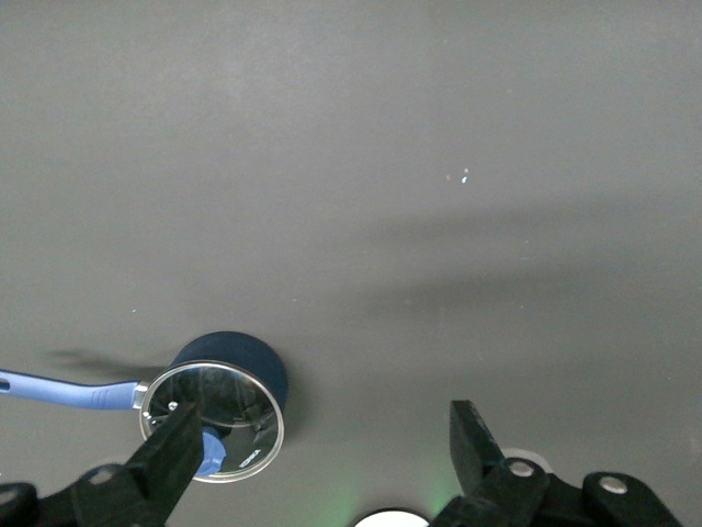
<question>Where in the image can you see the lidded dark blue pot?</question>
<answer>column 236, row 379</answer>
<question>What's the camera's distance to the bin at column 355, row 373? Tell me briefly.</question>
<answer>I'd need a view that shows the bin, and this one doesn't.</answer>
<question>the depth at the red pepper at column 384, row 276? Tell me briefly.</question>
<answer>I can't answer that: there isn't a red pepper in the photo.</answer>
